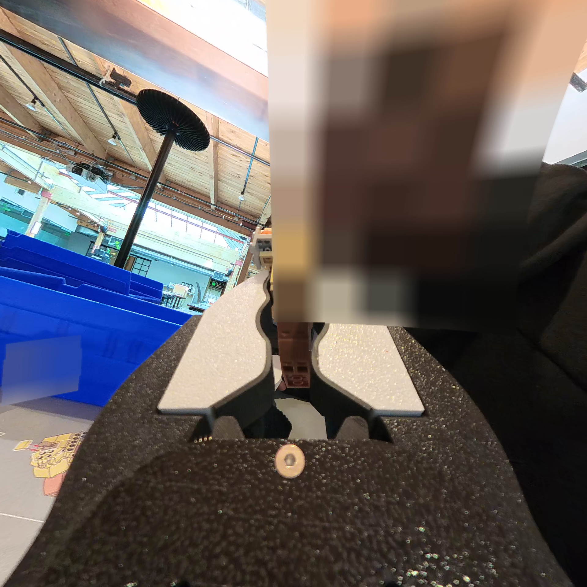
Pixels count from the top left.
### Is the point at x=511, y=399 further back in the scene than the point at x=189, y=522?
Yes.

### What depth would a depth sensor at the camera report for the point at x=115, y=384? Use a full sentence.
Looking through the camera, the point at x=115, y=384 is about 25.6 cm away.

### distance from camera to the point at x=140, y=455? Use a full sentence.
The image puts the point at x=140, y=455 at a depth of 5.3 cm.

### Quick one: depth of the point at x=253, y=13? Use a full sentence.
The point at x=253, y=13 is at a depth of 146.4 cm.

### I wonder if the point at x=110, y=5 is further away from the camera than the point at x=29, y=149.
No.

